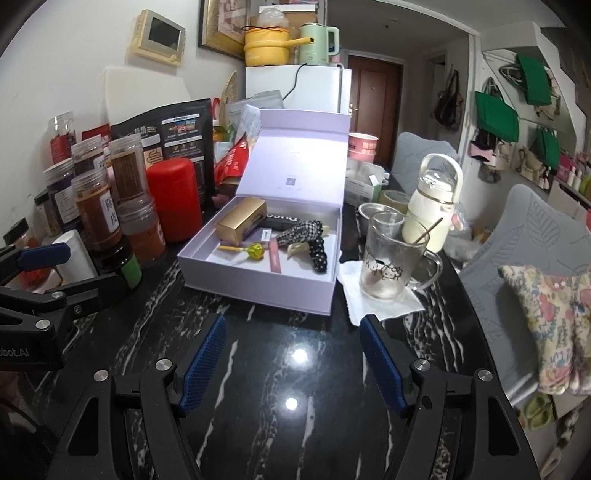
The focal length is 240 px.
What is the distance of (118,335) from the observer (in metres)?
0.239

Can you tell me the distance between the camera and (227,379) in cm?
21.6

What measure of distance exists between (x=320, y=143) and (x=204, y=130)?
0.891 feet

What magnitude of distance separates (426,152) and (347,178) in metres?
0.424

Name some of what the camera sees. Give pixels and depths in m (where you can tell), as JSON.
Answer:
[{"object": "open lilac box", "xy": [260, 284], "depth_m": 0.295}, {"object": "yellow-green lollipop", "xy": [255, 251], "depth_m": 0.382}, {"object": "glass mug", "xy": [390, 261]}, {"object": "gold carton", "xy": [241, 223], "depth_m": 0.388}, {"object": "white bottle", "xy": [432, 215], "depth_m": 0.374}, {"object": "black-and-white hair clip", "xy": [310, 242], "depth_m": 0.391}]

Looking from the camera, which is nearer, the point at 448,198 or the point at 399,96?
the point at 448,198

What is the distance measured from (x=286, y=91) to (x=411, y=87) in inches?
116.74

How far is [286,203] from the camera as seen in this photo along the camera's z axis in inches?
18.49

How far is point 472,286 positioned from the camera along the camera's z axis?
0.466m

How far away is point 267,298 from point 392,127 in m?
4.042

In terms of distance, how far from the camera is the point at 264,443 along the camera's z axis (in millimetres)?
158

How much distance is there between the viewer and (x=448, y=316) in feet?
0.966

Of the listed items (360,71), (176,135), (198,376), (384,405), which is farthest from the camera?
(360,71)

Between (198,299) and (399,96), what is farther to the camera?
(399,96)

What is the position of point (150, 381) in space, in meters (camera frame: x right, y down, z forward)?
(-0.052, 0.050, 0.061)

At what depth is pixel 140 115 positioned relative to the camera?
0.378 m

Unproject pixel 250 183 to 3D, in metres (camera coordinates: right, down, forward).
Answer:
(-0.096, -0.123, 0.490)

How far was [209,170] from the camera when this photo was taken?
50.9cm
